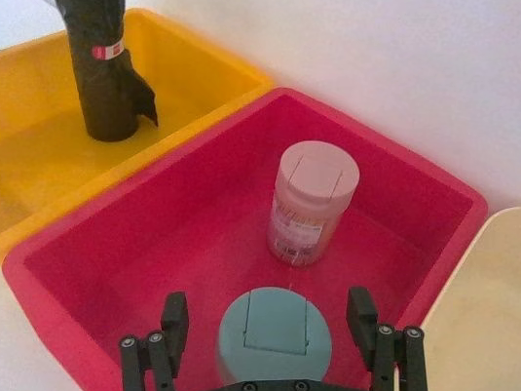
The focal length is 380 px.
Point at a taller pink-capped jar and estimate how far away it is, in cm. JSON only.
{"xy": [312, 202], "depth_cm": 22.7}
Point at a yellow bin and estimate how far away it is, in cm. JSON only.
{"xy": [6, 206], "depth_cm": 29.6}
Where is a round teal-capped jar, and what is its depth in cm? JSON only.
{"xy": [275, 334], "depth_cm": 16.4}
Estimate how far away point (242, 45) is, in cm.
35.0
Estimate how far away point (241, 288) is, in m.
0.270
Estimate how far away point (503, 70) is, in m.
0.230
